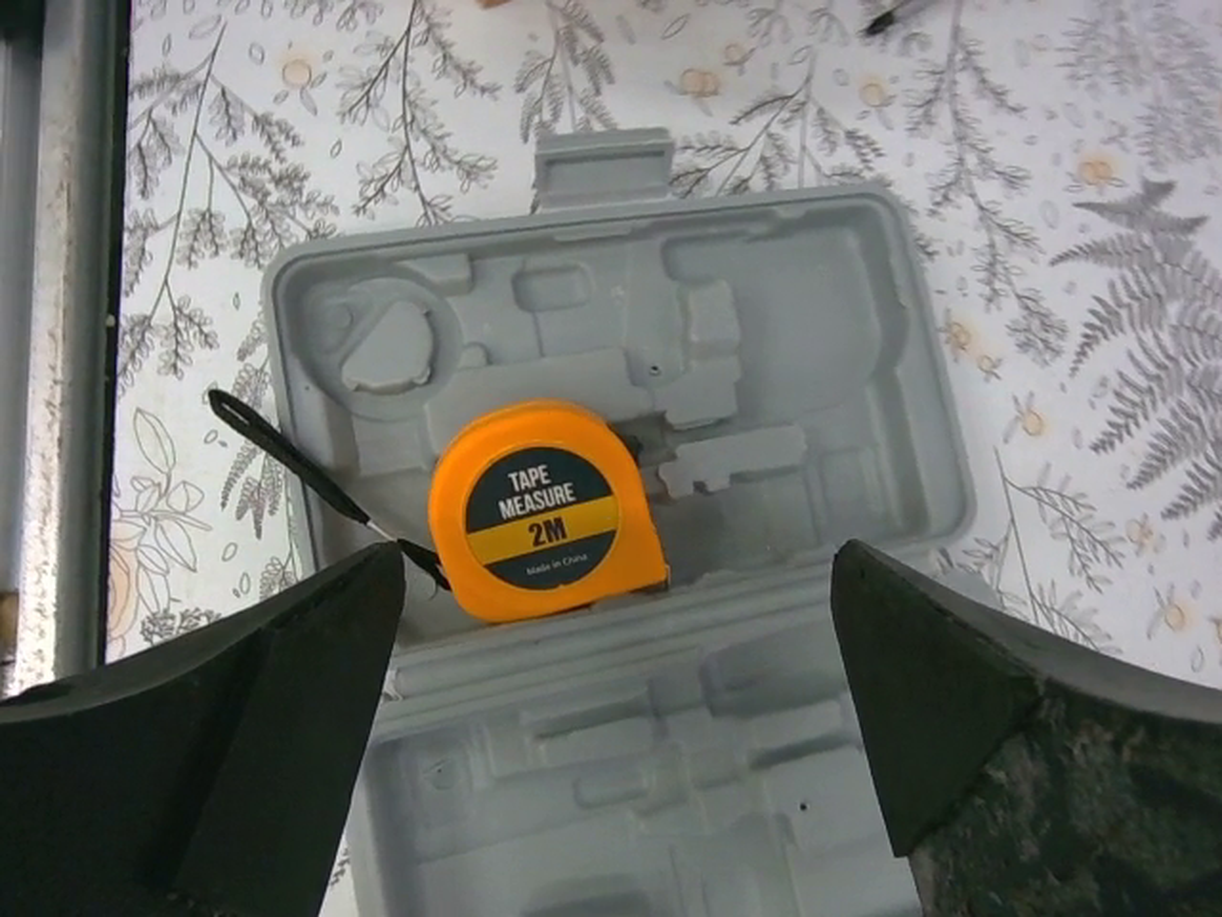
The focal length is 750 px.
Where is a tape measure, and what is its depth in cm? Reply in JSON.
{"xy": [541, 524], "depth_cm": 20.0}
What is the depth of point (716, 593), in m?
0.22
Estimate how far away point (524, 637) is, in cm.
20.5
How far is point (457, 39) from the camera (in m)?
0.25
